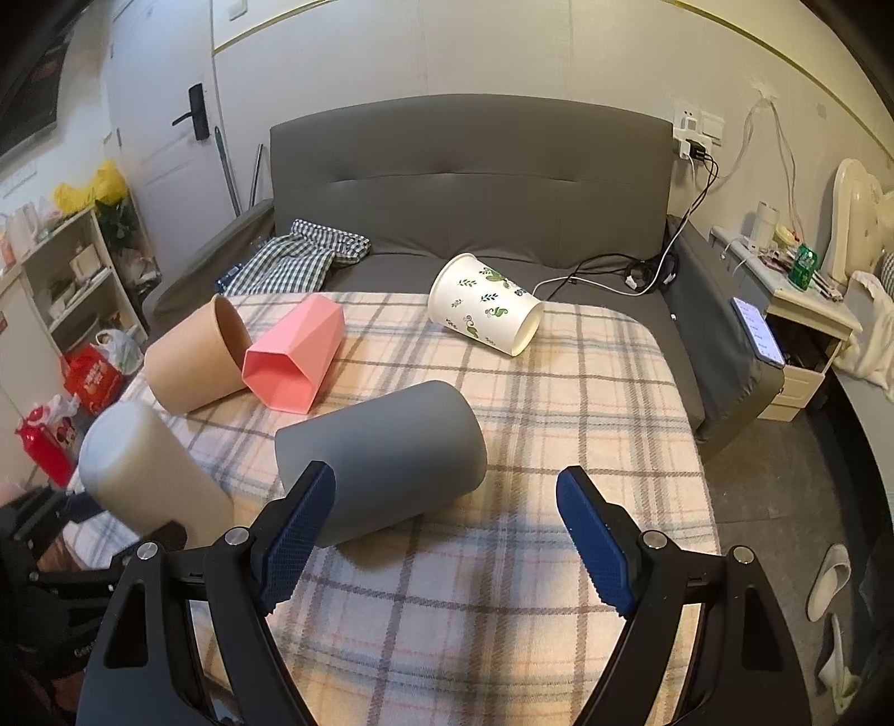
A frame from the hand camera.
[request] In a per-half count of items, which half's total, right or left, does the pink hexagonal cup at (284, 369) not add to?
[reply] Right
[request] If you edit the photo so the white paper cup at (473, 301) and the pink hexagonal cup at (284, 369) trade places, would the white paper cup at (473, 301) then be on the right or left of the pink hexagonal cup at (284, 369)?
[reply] Left
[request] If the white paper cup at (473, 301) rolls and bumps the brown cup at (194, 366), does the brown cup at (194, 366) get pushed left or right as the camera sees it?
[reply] Left
